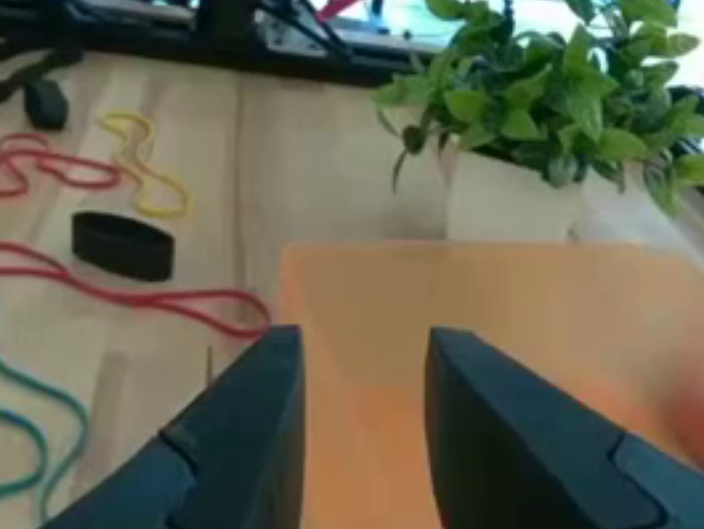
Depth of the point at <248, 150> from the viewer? approximately 57.5cm
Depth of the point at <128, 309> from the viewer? approximately 38.9cm
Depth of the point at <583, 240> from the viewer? approximately 54.3cm
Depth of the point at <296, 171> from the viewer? approximately 55.8cm
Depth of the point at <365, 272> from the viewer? approximately 34.9cm
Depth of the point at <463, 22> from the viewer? approximately 45.5cm
